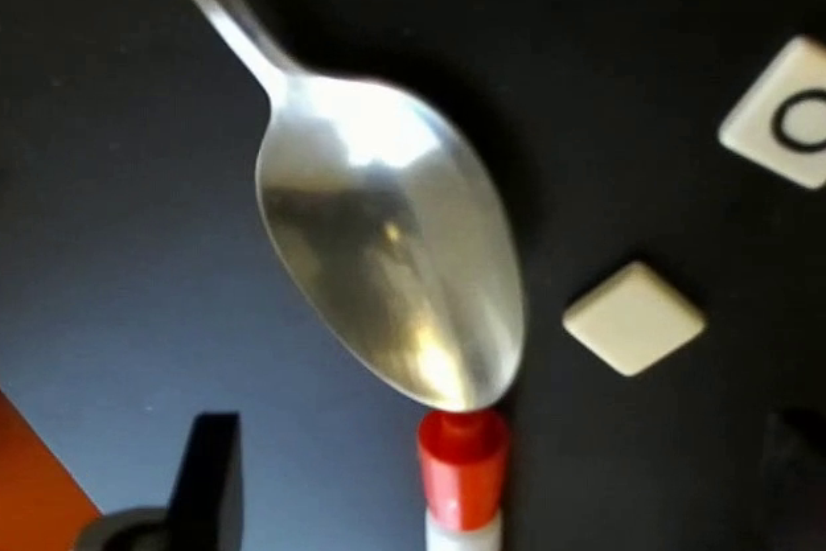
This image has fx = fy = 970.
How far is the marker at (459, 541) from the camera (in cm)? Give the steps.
Real size ≈ 1.6 cm
Opposite edges: (427, 543), (501, 540)
Apparent size = sqrt((501 - 427)^2 + (543 - 540)^2) = 74 px
Distance from the camera = focal length * real size / apparent size = 970 * 1.6 / 74 = 21.0 cm
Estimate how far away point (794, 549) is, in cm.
14.8
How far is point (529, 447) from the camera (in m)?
0.212
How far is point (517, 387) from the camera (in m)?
0.201
